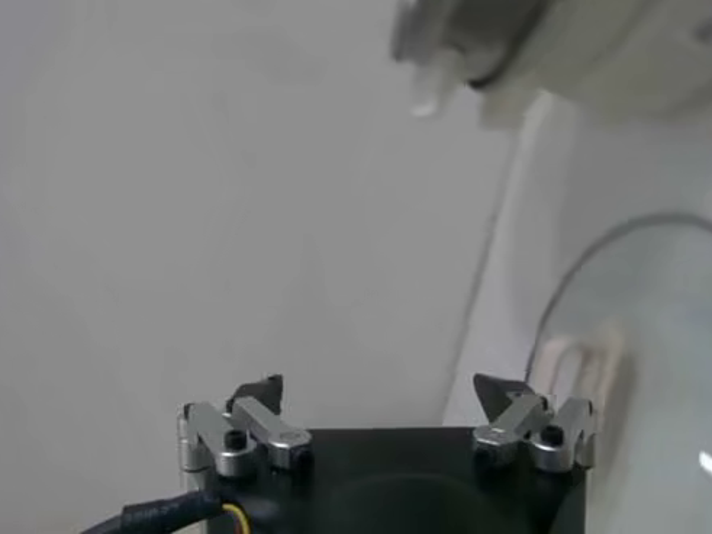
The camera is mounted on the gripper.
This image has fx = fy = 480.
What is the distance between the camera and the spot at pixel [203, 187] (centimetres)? roughly 66.3 cm
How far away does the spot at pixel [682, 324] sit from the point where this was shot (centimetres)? roughly 31.9 cm
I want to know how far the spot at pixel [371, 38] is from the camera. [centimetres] roughly 64.4 cm
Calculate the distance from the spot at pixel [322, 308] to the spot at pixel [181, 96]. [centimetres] roughly 35.0 cm
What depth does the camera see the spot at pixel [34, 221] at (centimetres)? roughly 65.8 cm
